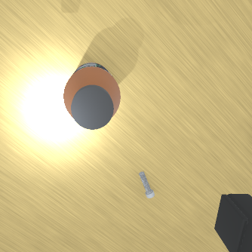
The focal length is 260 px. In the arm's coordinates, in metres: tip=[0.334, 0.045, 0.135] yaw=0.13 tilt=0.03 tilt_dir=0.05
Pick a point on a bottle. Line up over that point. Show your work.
Bottle: pixel (91, 98)
Where the gripper would land: (81, 119)
Error right in the image ≈ 0.008 m
Error up in the image ≈ 0.022 m
Image right, in the arm's axes = (cos(yaw), sin(yaw)) = (cos(0.13), sin(0.13)) = (0.992, 0.130)
Image up, in the arm's axes = (-sin(yaw), cos(yaw)) = (-0.130, 0.992)
Move = error right × image right + error up × image up = 0.008 × (0.992, 0.130) + 0.022 × (-0.130, 0.992) = (0.005, 0.023) m
New position = tip + move = (0.334, 0.045) + (0.005, 0.023) = (0.339, 0.068) m
Distance to move = √(0.005² + 0.023²) = 0.024 m
Lined up before the move (within 0.02 m)? 0.024 ≥ 0.02, so no
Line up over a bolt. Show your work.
Bolt: pixel (146, 186)
Where the gripper would land: (81, 119)
Error right in the image ≈ 0.087 m
Error up in the image ≈ -0.126 m
Image right, in the arm's axes = (cos(yaw), sin(yaw)) = (cos(0.13), sin(0.13)) = (0.992, 0.130)
Image up, in the arm's axes = (-sin(yaw), cos(yaw)) = (-0.130, 0.992)
Move = error right × image right + error up × image up = 0.087 × (0.992, 0.130) + (-0.126) × (-0.130, 0.992) = (0.103, -0.114) m
New position = tip + move = (0.334, 0.045) + (0.103, -0.114) = (0.437, -0.069) m
Distance to move = √(0.103² + (-0.114)²) = 0.154 m
Lined up before the move (within 0.02 m)? 0.154 ≥ 0.02, so no
